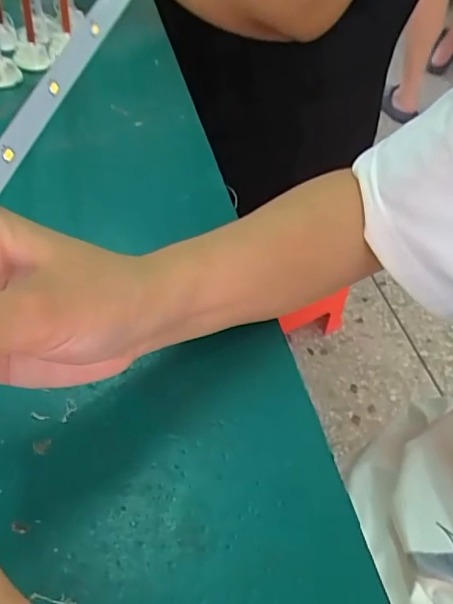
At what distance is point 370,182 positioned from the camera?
0.299 meters

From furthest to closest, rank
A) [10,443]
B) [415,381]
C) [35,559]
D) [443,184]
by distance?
[415,381], [443,184], [10,443], [35,559]

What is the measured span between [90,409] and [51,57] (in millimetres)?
400

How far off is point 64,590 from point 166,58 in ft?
1.670

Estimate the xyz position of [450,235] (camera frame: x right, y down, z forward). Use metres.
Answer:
(0.113, -0.032, 0.273)

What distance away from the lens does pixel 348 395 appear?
3.930ft

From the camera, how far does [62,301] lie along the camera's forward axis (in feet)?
0.521

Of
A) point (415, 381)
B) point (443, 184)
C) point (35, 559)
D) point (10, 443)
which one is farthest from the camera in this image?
point (415, 381)

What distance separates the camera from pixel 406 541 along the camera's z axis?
1.014ft

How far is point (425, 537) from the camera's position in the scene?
12.15 inches

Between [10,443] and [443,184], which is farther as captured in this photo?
[443,184]

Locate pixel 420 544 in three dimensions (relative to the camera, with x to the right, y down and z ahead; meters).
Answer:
(0.119, 0.152, 0.306)

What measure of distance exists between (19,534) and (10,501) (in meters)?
0.015

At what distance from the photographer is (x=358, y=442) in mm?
1105

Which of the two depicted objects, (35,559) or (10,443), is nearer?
(35,559)

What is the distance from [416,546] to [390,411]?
920 millimetres

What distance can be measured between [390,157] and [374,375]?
1.046 meters

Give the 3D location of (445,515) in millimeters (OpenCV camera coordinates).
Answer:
(137, 136, 315)

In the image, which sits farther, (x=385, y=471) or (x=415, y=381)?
(x=415, y=381)

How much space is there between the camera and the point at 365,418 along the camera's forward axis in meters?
1.155

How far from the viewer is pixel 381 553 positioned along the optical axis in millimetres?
327

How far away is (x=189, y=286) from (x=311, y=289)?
102 millimetres

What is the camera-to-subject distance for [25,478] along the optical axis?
8.13 inches
